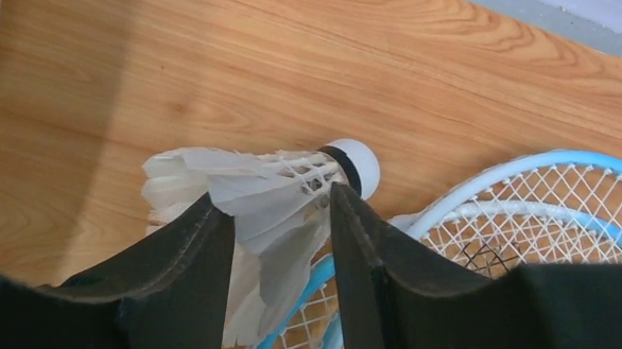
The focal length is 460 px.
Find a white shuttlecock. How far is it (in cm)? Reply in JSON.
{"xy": [269, 189], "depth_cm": 13.9}
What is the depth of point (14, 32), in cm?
16.9
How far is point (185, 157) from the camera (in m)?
0.14
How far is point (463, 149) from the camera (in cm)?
21.4
